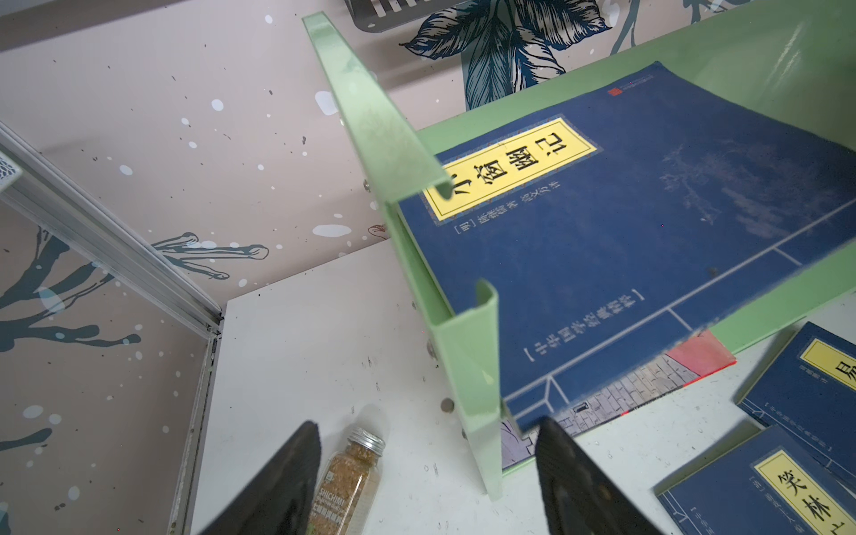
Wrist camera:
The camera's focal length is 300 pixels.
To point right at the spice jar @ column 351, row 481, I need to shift 7.1 cm left and 22.8 cm down.
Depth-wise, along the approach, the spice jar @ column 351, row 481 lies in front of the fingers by 11.4 cm.
